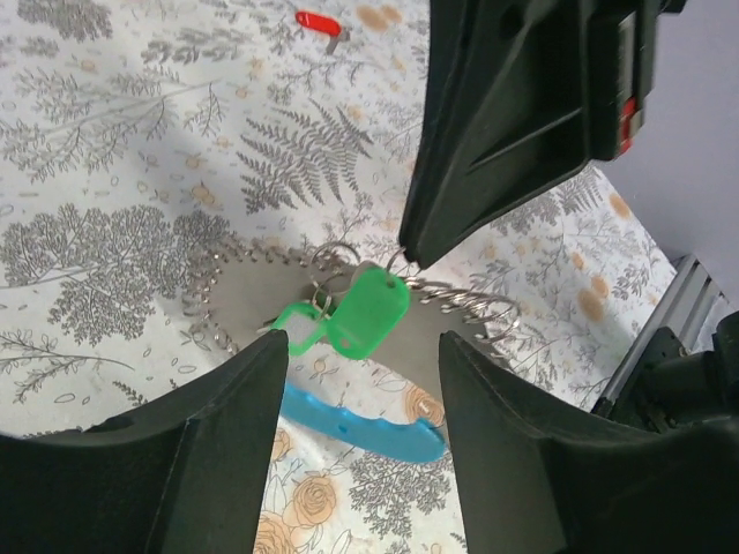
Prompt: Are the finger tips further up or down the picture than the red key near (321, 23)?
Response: Down.

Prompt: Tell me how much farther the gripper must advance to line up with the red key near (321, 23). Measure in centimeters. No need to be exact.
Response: About 41 cm.

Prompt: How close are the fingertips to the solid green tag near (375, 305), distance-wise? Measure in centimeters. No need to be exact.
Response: About 2 cm.

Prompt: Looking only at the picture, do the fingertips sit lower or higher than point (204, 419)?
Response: Higher.

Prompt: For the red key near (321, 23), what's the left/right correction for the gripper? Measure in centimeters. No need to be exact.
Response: 5 cm left.

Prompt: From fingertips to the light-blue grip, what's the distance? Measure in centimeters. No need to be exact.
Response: About 9 cm.

